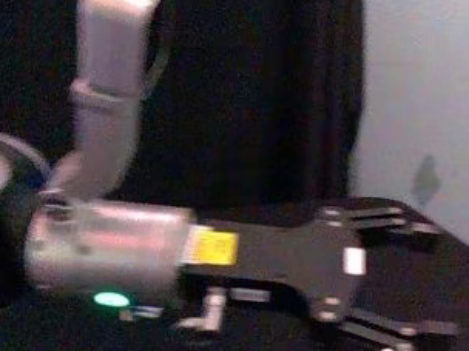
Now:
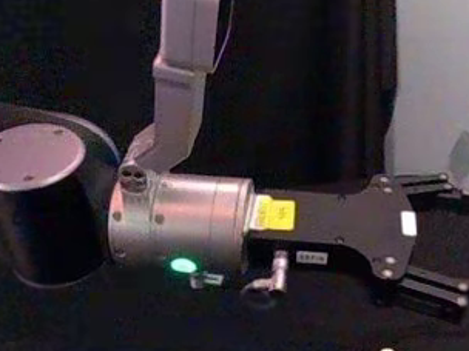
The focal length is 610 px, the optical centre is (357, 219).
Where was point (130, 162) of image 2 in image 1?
[53, 189]
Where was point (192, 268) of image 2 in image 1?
[120, 302]
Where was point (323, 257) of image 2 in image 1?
[261, 295]
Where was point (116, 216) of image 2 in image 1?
[37, 245]
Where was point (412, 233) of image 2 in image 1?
[358, 271]
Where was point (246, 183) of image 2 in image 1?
[183, 214]
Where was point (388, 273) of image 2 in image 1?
[327, 315]
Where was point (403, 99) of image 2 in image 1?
[369, 118]
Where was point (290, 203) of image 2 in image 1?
[230, 236]
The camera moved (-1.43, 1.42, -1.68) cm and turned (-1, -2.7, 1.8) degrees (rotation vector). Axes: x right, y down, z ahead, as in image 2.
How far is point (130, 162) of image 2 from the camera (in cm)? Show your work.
Same point in image 1: (53, 189)
Lens distortion: small
With the camera's turn undone = (53, 189) rotated by (1, 2.7, -1.8) degrees = (87, 188)
Parallax in x = 87 - 130 = -43 px
Pixels from centre = 87 - 357 = -270 px
Depth = (focal length × move right - pixels from centre × move ahead) / parallax = (610 × (-1.43) - (-270) × (-1.68)) / (-43) = (-872.3 - 453.6) / (-43) = -1325.9 / (-43) = 30.8 cm
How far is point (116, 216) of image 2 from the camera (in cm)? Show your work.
Same point in image 1: (37, 245)
Lens distortion: small
With the camera's turn undone = (37, 245) rotated by (1, 2.7, -1.8) degrees = (74, 243)
Parallax in x = 74 - 116 = -42 px
Pixels from centre = 74 - 357 = -283 px
Depth = (focal length × move right - pixels from centre × move ahead) / parallax = (610 × (-1.43) - (-283) × (-1.68)) / (-42) = (-872.3 - 475.44) / (-42) = -1347.74 / (-42) = 32.1 cm
